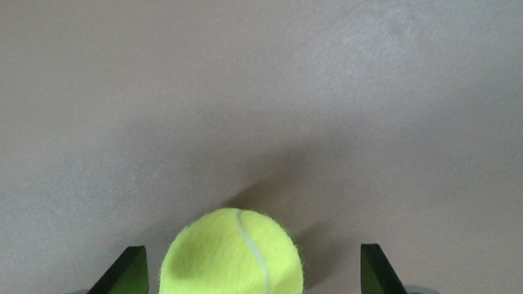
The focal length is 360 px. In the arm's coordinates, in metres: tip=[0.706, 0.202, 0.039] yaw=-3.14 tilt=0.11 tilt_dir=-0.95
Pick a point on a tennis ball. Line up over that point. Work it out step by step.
Tennis ball: pixel (232, 275)
Where the gripper would land: (254, 251)
Offset right in the image: about -0.008 m
Offset up in the image: about -0.005 m
Image right, in the arm's axes = (cos(yaw), sin(yaw)) = (cos(-3.14), sin(-3.14)) = (-1.000, -0.002)
Image up, in the arm's axes = (-sin(yaw), cos(yaw)) = (0.002, -1.000)
Move = offset right * image right + offset up * image up = -0.008 * (-1.000, -0.002) + (-0.005) * (0.002, -1.000) = (0.008, 0.005) m
Target = tip + move = (0.706, 0.202) + (0.008, 0.005) = (0.714, 0.207) m
Distance to move = sqrt(0.008^2 + 0.005^2) = 0.009 m
Lined up before moving (within 0.02 m)? 0.009 < 0.02, so yes
